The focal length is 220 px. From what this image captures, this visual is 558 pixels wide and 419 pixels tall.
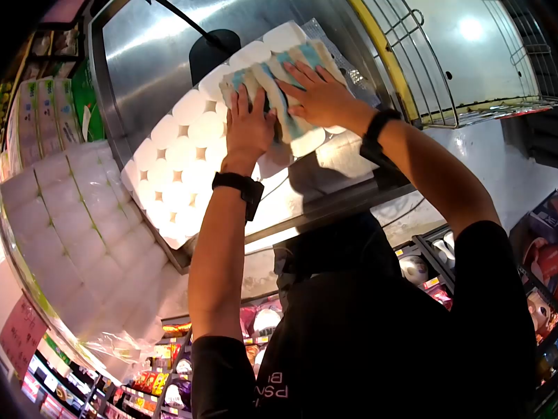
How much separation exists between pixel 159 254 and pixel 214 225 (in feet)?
1.518

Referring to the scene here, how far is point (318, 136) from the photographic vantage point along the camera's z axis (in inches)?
16.26

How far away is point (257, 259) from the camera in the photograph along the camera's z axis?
154.9 centimetres

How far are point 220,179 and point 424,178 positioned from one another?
281mm

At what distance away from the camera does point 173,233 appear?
53.3cm

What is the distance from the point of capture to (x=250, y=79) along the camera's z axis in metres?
0.372

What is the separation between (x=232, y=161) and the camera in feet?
1.056

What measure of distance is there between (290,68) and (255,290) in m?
1.542

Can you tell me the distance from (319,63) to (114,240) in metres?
0.667

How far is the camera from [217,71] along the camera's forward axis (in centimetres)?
37.6

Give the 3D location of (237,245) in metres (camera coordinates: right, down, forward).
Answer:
(-0.057, 0.048, 0.285)

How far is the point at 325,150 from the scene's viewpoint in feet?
1.761

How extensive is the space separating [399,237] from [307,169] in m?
1.122

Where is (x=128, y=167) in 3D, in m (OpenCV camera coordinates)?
(-0.414, -0.121, 0.474)

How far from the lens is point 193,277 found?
252 mm

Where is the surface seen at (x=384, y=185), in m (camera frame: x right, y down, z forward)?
(0.286, -0.069, 0.533)

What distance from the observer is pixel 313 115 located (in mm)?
343

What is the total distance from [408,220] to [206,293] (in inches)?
55.52
